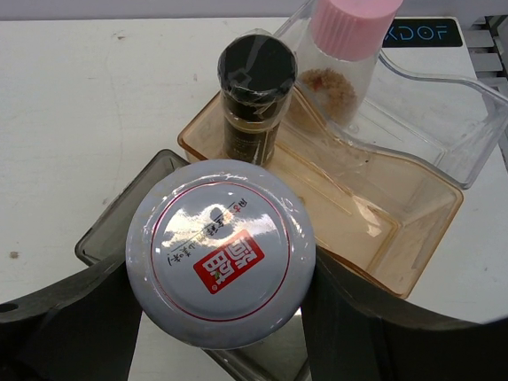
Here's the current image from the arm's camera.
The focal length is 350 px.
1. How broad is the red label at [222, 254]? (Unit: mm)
About 11 millimeters.
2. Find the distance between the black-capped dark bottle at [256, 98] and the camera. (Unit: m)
About 0.175 meters.
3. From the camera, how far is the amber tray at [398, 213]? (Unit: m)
About 0.259 meters.
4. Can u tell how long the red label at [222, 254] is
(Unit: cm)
About 2.0 centimeters.
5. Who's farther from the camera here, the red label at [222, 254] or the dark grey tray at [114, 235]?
The dark grey tray.
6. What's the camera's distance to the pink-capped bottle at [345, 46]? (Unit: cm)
About 20.6 centimeters.
